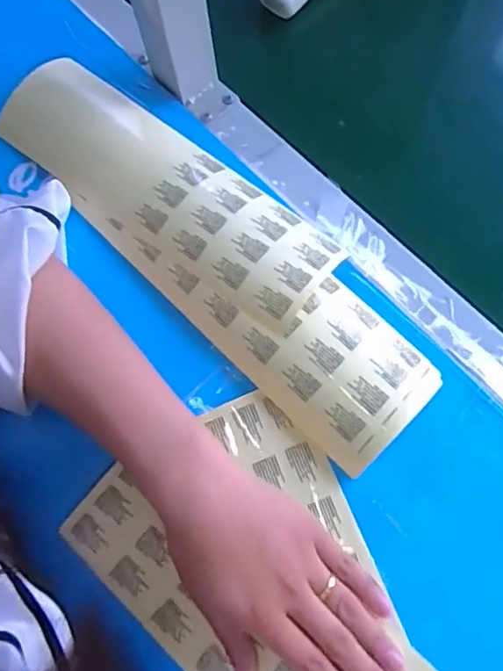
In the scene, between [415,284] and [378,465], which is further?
[415,284]

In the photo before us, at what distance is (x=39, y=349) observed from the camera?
1.109ft

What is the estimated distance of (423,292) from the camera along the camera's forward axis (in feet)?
1.333

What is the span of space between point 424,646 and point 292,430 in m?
0.148

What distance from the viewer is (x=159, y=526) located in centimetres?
36.4

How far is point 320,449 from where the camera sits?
0.366 meters

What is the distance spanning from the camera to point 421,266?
418mm

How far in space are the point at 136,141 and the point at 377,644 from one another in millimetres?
385

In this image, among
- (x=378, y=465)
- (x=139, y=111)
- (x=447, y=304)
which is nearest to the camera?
(x=378, y=465)

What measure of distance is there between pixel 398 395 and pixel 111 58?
0.372m

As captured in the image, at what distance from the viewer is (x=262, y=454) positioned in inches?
14.65

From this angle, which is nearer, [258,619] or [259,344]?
[258,619]

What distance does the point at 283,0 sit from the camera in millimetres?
479

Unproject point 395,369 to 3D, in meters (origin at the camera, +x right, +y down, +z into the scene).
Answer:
(0.095, 0.021, 0.363)

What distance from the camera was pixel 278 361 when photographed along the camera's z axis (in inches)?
14.53

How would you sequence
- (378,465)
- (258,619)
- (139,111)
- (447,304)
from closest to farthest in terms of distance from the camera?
(258,619) < (378,465) < (447,304) < (139,111)

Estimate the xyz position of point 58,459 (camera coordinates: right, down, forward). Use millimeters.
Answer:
(-138, 88, 406)

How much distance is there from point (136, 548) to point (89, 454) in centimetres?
8.3

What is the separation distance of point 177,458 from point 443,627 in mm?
193

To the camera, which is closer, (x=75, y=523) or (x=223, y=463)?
(x=223, y=463)

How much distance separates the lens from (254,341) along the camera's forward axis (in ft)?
1.234

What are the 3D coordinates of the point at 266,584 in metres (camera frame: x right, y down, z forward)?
(0.009, 0.139, 0.320)

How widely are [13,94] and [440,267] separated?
370mm
